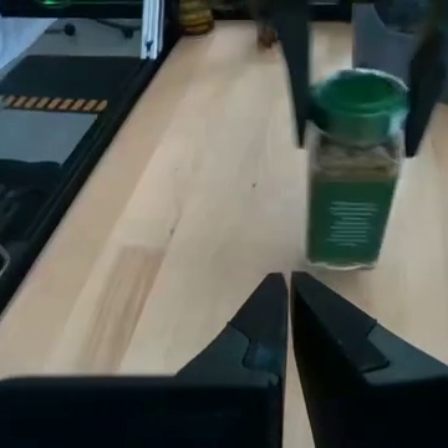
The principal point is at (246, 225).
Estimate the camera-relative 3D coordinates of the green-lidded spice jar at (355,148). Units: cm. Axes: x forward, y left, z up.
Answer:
(17.5, -4.8, 3.1)
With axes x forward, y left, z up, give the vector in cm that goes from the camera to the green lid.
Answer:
(16.6, -4.7, 4.5)
